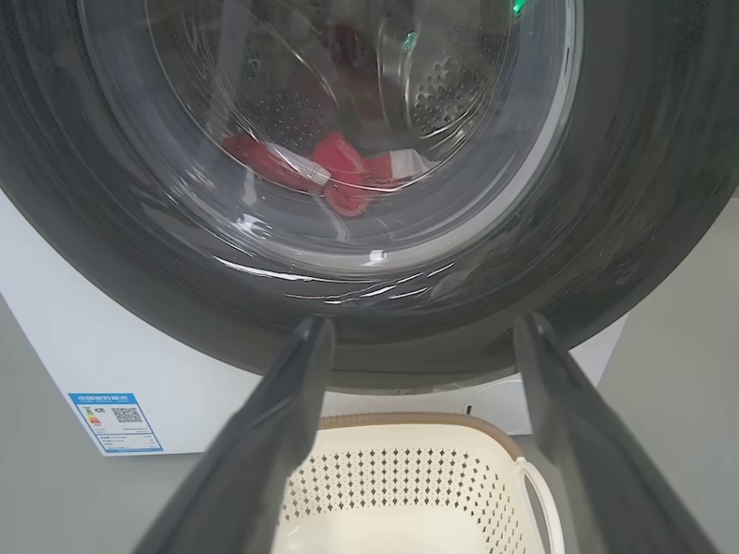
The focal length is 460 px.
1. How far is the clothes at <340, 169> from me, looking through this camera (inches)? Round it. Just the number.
18
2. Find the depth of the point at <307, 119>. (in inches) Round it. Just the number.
17
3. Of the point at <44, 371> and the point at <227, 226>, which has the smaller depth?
point at <227, 226>
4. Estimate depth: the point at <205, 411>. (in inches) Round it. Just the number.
21
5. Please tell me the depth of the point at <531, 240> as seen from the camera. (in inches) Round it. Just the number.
14
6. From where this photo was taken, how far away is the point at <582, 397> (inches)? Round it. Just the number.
3
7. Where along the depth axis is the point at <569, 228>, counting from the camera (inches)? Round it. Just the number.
13
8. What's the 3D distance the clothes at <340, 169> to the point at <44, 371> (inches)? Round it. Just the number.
24
